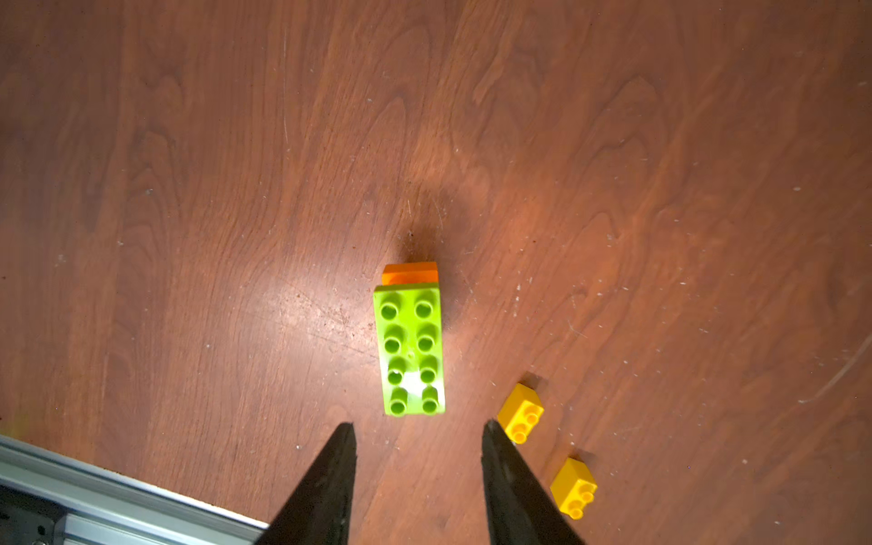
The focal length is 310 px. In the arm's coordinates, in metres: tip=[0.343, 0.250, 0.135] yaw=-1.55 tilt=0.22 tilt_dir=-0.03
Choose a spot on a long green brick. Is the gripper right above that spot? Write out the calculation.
Long green brick: at (407, 305)
Spot straight below the gripper: (422, 350)
Error right in the picture: about -0.008 m
Error up in the picture: about 0.020 m
Picture right, in the arm's axes = (cos(yaw), sin(yaw)) = (cos(-1.55), sin(-1.55)) = (0.021, -1.000)
Picture up, in the arm's axes = (-sin(yaw), cos(yaw)) = (1.000, 0.021)
Move = error right * picture right + error up * picture up = -0.008 * (0.021, -1.000) + 0.020 * (1.000, 0.021) = (0.020, 0.008) m
New position = tip + move = (0.343, 0.250) + (0.020, 0.008) = (0.363, 0.258) m
Length of the move = sqrt(0.020^2 + 0.008^2) = 0.022 m
Lined up (within 0.02 m)? 0.022 >= 0.02, so no
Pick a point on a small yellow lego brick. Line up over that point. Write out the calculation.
Small yellow lego brick: at (522, 409)
Spot straight below the gripper: (422, 350)
Error right in the picture: about 0.071 m
Error up in the picture: about -0.069 m
Picture right, in the arm's axes = (cos(yaw), sin(yaw)) = (cos(-1.55), sin(-1.55)) = (0.021, -1.000)
Picture up, in the arm's axes = (-sin(yaw), cos(yaw)) = (1.000, 0.021)
Move = error right * picture right + error up * picture up = 0.071 * (0.021, -1.000) + (-0.069) * (1.000, 0.021) = (-0.068, -0.072) m
New position = tip + move = (0.343, 0.250) + (-0.068, -0.072) = (0.275, 0.178) m
Length of the move = sqrt((-0.068)^2 + (-0.072)^2) = 0.099 m
Lined up before the move (within 0.02 m)? 0.099 >= 0.02, so no
